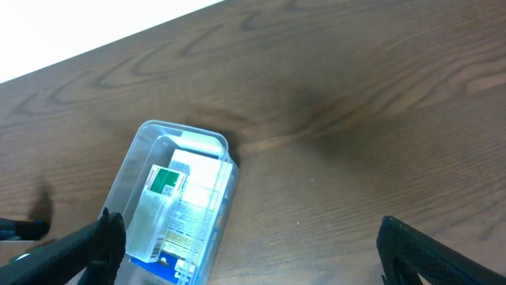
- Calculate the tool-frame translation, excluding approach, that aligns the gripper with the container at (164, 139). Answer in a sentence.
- Go 13.9 cm to the left and 9.5 cm down.
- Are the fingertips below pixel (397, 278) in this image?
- No.
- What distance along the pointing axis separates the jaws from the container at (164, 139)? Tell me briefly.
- Around 29.8 cm forward.
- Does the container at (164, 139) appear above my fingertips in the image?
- Yes.
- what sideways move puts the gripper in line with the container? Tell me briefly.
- Close to 13.9 cm to the left.
